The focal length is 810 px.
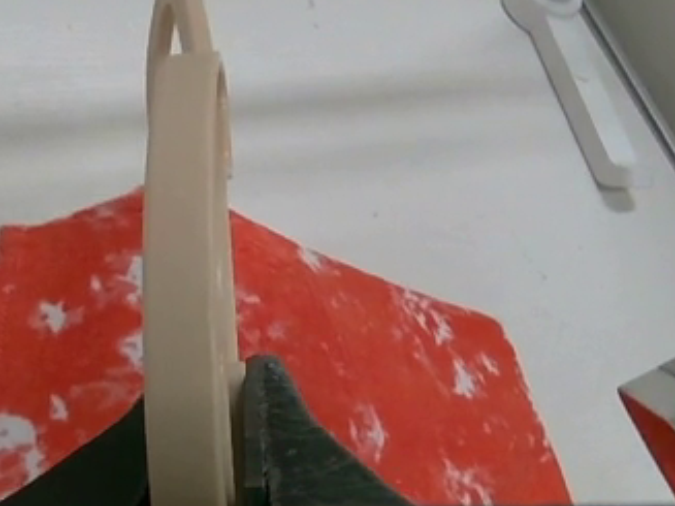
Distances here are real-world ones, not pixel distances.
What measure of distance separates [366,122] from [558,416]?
8.83 inches

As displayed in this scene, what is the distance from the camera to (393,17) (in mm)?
614

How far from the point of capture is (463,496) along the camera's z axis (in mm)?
324

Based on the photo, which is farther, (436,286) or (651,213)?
(651,213)

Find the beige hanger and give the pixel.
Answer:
(190, 292)

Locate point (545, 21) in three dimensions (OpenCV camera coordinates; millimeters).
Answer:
(162, -181, 656)

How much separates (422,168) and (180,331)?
48.5cm

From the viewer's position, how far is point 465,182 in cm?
56.1

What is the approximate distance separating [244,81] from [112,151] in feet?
0.359

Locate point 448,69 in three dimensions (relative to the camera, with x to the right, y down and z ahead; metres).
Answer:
(0.081, -0.135, 0.610)

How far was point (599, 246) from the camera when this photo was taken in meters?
0.585

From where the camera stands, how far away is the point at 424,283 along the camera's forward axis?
505 millimetres

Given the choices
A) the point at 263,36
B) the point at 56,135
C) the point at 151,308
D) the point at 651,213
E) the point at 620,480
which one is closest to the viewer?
the point at 151,308

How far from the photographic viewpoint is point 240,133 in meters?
0.503

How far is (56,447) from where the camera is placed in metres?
0.247

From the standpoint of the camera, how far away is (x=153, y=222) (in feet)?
0.263

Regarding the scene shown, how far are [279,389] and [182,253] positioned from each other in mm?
46

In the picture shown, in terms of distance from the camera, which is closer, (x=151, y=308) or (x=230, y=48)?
(x=151, y=308)
